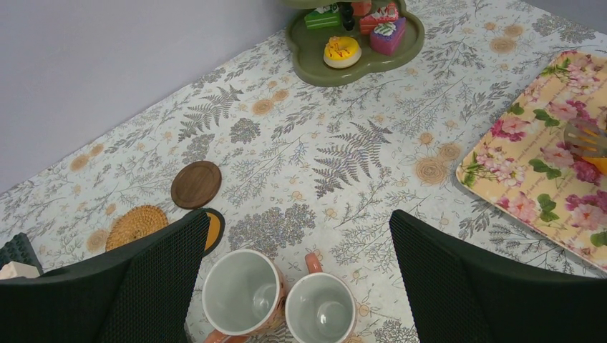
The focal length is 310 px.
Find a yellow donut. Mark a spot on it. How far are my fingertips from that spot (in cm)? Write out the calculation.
Where the fingertips would meet: at (300, 213), depth ≈ 14.9 cm
Yellow donut: at (342, 48), depth ≈ 55.5 cm
Forward = object depth - fingertip depth = 55.5 - 14.9 = 40.6 cm
Right of the fingertips ≈ 7.0 cm
Down from the fingertips ≈ -24.9 cm
Straight-line distance = √(forward² + right² + down²) = √(40.6² + 7.0² + (-24.9)²) = 48.1 cm
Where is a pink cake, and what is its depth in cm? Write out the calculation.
Position in the image: (389, 31)
Opposite edges: (379, 52), (391, 22)
Apparent size = √((391 - 379)² + (52 - 22)²) = 32 px
Real size ≈ 5.5 cm
Distance = focal length × real size / apparent size = 310 × 5.5 / 32 = 53.3 cm
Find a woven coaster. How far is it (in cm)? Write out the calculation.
Position in the image: (144, 219)
Opposite edges: (108, 235), (162, 212)
Apparent size = √((162 - 108)² + (235 - 212)²) = 59 px
Real size ≈ 9.6 cm
Distance = focal length × real size / apparent size = 310 × 9.6 / 59 = 50.4 cm
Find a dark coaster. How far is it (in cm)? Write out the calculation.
Position in the image: (197, 182)
Opposite edges: (176, 204), (215, 165)
Apparent size = √((215 - 176)² + (204 - 165)²) = 55 px
Real size ≈ 8.8 cm
Distance = focal length × real size / apparent size = 310 × 8.8 / 55 = 49.6 cm
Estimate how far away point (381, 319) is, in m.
0.351
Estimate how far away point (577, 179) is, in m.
0.375
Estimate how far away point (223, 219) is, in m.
0.464
